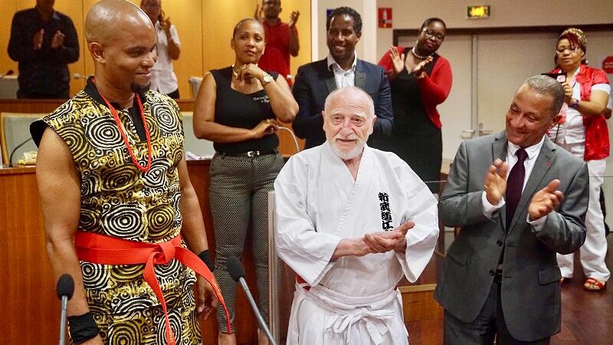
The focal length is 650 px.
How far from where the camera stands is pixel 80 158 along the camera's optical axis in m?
1.67

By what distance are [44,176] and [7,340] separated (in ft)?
5.33

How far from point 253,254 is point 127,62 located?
1.76 m

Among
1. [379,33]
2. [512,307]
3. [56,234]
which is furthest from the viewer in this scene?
[379,33]

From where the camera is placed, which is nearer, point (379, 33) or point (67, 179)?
point (67, 179)

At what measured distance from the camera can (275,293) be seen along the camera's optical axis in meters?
2.73

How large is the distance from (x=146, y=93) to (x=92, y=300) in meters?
0.61

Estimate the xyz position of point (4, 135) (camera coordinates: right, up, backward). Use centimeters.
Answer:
(-184, 23, -398)

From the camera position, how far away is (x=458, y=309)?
2.31 meters

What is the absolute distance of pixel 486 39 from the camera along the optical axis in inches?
296

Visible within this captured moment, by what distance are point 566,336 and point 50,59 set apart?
4163mm

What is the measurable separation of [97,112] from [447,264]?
1354mm

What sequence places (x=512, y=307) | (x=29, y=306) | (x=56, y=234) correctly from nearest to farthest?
(x=56, y=234)
(x=512, y=307)
(x=29, y=306)

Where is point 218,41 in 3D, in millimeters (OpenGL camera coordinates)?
(-1137, 1703, -8477)

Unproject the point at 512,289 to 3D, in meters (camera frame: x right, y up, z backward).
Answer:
(0.70, -0.40, -2.23)

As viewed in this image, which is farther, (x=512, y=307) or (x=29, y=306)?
(x=29, y=306)

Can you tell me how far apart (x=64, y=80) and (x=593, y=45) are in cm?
562

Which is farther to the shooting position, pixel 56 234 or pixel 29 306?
pixel 29 306

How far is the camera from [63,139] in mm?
1664

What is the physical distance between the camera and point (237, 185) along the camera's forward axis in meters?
3.13

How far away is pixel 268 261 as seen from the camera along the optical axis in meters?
2.90

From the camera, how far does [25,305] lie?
2.97 m

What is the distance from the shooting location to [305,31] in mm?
7781
